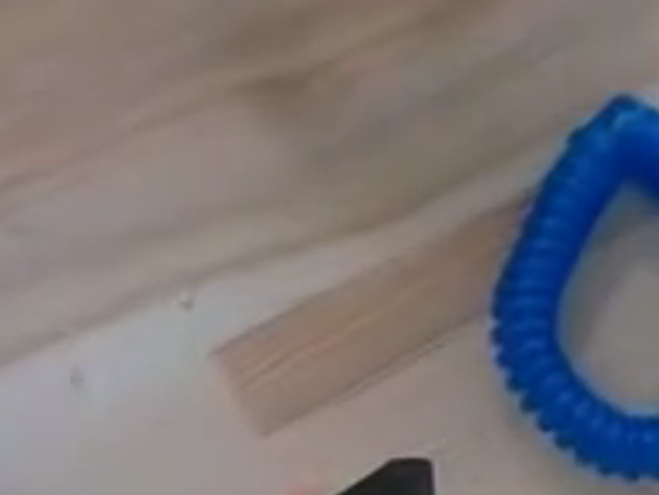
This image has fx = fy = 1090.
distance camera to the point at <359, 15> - 170 mm.
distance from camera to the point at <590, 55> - 164 mm.
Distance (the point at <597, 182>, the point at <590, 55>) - 21 mm.
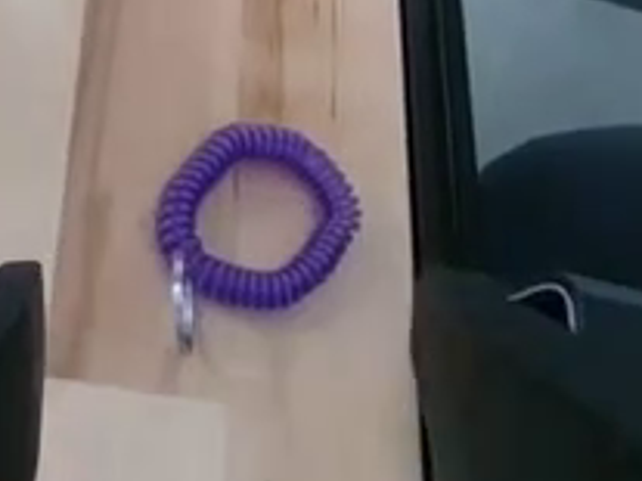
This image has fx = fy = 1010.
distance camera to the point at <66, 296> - 223 mm.
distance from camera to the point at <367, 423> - 249 mm.
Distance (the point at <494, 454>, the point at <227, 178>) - 168 mm.
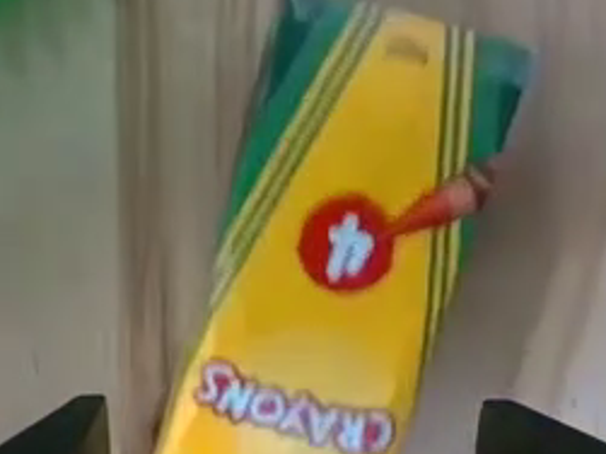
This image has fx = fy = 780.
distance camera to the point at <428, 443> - 139 mm.
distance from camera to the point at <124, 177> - 133 mm.
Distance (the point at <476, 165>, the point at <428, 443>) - 51 mm.
